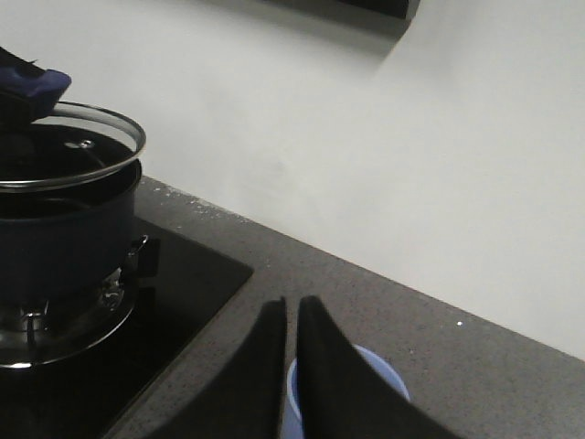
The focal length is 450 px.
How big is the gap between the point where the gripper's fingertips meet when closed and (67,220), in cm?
26.4

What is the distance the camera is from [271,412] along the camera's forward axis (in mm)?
87

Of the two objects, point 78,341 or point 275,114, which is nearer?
point 78,341

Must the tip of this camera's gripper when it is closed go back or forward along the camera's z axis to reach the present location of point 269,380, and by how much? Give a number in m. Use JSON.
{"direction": "back", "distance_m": 0.033}

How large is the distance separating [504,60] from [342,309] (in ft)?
1.01

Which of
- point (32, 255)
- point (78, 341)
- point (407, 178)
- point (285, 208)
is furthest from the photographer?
point (285, 208)

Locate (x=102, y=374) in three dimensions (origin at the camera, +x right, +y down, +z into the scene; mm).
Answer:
(-156, 138, 379)

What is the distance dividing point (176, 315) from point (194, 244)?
11.7cm

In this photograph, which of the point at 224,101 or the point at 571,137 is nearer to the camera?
the point at 571,137

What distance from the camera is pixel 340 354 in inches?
3.31

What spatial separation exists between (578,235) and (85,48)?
0.66 m

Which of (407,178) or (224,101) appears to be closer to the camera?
(407,178)

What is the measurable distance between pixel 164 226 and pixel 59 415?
0.897 feet

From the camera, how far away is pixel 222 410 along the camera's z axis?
2.62 inches

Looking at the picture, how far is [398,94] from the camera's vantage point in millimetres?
491

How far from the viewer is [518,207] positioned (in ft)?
1.60

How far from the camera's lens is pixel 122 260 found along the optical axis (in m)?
0.41

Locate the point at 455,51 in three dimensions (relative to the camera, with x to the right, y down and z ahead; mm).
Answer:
(166, -157, 453)

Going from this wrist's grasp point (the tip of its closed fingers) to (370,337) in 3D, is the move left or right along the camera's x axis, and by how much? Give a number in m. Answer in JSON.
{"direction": "right", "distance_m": 0.085}

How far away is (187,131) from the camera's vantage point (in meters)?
0.62

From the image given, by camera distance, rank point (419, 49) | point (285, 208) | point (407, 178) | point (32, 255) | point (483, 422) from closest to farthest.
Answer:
point (32, 255)
point (483, 422)
point (419, 49)
point (407, 178)
point (285, 208)

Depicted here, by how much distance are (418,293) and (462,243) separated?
89mm

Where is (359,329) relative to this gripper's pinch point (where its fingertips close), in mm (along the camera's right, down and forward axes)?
(74, 101, 381)

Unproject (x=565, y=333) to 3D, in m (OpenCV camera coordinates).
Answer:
(0.319, 0.144, 0.526)

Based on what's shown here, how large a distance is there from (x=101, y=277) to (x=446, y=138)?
1.213 ft

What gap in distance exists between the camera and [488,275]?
1.744 ft

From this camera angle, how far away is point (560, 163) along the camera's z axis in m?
0.46
